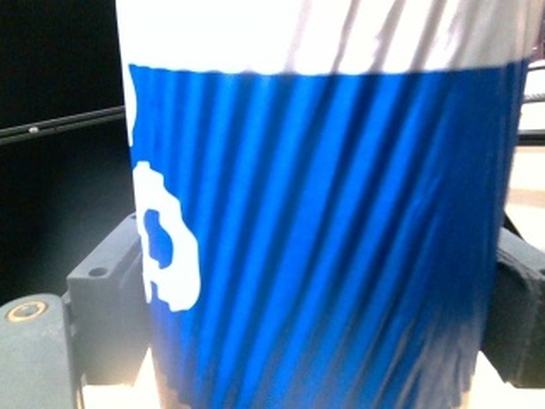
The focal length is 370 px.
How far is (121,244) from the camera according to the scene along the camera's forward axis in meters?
0.077

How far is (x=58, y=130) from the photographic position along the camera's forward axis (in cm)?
114.9

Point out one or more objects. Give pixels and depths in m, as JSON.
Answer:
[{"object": "ribbed blue sleeve", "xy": [317, 230], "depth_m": 0.048}]

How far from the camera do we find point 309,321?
52mm

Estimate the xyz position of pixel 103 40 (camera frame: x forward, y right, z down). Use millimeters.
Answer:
(1201, -556, -540)

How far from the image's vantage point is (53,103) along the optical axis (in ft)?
3.717

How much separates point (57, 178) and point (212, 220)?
1304 millimetres

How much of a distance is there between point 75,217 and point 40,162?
20.2cm

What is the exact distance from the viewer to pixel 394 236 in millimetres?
49

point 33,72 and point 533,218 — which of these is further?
point 533,218

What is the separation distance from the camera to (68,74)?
3.776 feet

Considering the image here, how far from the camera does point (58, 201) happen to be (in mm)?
1172

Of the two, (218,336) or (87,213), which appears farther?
(87,213)

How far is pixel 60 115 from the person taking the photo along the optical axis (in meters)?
1.148

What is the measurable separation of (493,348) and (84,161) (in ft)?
4.336

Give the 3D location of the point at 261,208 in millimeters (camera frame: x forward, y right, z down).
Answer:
(48, -1, 1)

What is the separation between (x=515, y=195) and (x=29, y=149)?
5.733 feet

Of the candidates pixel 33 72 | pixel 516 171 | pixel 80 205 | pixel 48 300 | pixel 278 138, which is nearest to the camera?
pixel 278 138
